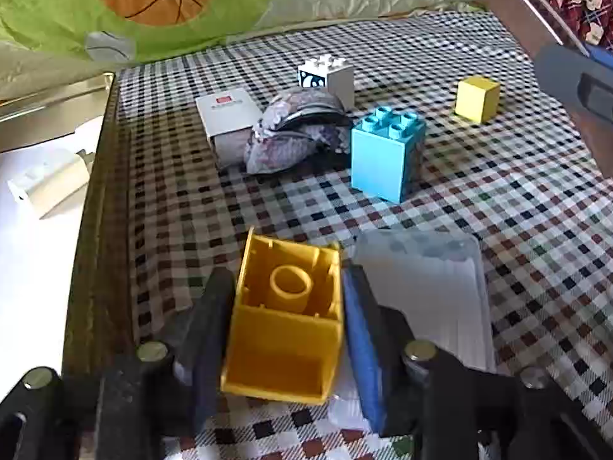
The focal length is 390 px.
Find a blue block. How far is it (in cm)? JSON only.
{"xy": [387, 151], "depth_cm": 19.3}
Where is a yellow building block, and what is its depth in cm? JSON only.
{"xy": [284, 322], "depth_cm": 10.0}
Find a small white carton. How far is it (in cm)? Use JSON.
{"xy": [227, 121], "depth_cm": 24.7}
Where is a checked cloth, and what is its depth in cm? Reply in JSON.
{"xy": [518, 203], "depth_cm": 19.3}
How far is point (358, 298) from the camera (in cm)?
9.8
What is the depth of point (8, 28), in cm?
35.1
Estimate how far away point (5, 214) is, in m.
0.21
